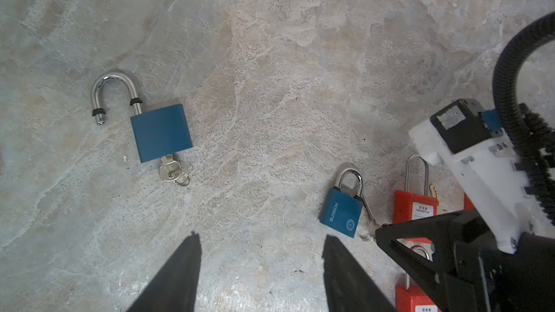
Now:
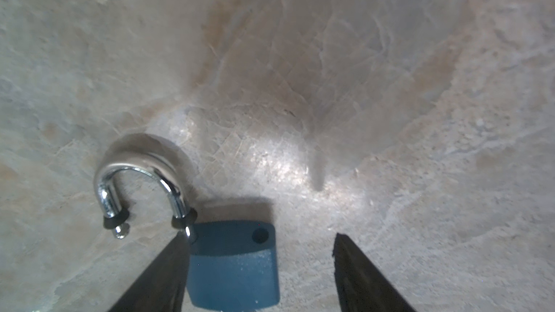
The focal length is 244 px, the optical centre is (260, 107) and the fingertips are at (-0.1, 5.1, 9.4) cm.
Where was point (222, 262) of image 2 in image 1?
[156, 114]
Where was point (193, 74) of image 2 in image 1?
[139, 41]
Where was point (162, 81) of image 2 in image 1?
[126, 44]
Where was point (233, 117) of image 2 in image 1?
[156, 56]
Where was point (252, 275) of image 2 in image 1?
[175, 120]
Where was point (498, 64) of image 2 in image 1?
[244, 26]
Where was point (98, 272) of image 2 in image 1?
[77, 173]
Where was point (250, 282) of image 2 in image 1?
[175, 126]
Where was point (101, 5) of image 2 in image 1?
[105, 21]
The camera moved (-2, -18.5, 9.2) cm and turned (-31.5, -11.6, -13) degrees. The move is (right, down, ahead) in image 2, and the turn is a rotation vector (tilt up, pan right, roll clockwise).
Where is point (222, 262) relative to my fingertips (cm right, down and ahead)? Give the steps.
Match in image 1: (156, 114)
Lens distortion: small
Corrected for the turn = (156, 114) rotated by (31.5, 11.6, 13) degrees = (216, -50)
Parallax in y = -50 − 262 = -312 px
Pixels from centre = -50 − 107 = -157 px
Depth = (focal length × move down − pixels from centre × move ahead) / parallax = (244 × (-18.5) − (-157) × 9.2) / (-312) = (-4514 − (-1444.4)) / (-312) = -3069.6 / (-312) = 9.8 cm
Right of the camera ≈ -1.6 cm
Down from the camera ≈ 5.8 cm
Offset = (right, down, depth) − fingertips = (-1.6, 5.8, 9.8) − (-0.1, 5.1, 9.4) = (-1.5, 0.7, 0.4) cm
Would closing now pinch that exact spot? yes
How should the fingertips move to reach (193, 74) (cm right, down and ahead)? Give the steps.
Match in image 1: (139, 41)
Lens distortion: small
Corrected for the turn = (139, 41) rotated by (31.5, 11.6, 13) degrees = (201, -168)
Parallax in y = -168 − 74 = -242 px
Pixels from centre = -168 − 107 = -275 px
Depth = (focal length × move down − pixels from centre × move ahead) / parallax = (244 × (-18.5) − (-275) × 9.2) / (-242) = (-4514 − (-2530)) / (-242) = -1984 / (-242) = 8.2 cm
Right of the camera = (x − centre x) × depth / focal length = (193 − 260) × 8.2 / 244 = -2.3 cm
Down from the camera = (y − centre y) × depth / focal length = (74 − 107) × 8.2 / 244 = -1.1 cm
Offset = (right, down, depth) − fingertips = (-2.3, -1.1, 8.2) − (-0.1, 5.1, 9.4) = (-2.2, -6.2, -1.2) cm
Would closing now pinch that exact spot? no
